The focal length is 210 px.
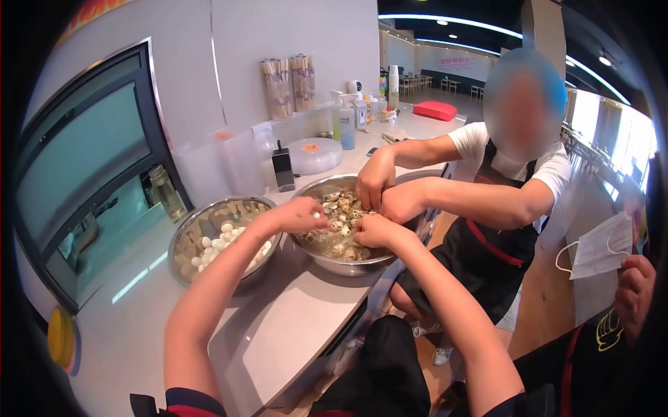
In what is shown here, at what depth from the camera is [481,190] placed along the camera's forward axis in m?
0.328

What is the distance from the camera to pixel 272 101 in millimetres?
680

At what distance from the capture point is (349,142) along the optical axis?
903 millimetres

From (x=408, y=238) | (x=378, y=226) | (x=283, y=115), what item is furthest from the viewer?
(x=283, y=115)

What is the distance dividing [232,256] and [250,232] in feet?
0.144

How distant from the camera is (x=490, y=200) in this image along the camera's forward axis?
1.053 feet

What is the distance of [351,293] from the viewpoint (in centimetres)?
38.2

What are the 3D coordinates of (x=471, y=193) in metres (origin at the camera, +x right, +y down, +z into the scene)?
(0.241, -0.026, 0.334)

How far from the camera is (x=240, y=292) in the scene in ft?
1.206

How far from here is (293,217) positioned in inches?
12.35

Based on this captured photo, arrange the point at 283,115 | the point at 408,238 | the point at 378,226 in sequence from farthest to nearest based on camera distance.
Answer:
the point at 283,115 > the point at 378,226 > the point at 408,238

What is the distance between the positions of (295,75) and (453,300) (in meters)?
0.874

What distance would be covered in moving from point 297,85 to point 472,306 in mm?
884

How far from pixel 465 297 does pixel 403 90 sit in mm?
7851

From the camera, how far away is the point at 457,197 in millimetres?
340

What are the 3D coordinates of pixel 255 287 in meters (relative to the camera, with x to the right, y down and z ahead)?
(-0.166, 0.159, 0.381)

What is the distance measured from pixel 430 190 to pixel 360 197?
17.2 cm

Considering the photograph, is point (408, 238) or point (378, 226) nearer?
point (408, 238)

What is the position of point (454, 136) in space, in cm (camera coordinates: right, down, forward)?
(37.2, -23.0, 58.6)

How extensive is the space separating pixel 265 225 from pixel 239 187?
0.369 metres

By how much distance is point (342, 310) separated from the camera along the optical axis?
13.90 inches

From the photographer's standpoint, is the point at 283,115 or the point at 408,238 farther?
the point at 283,115
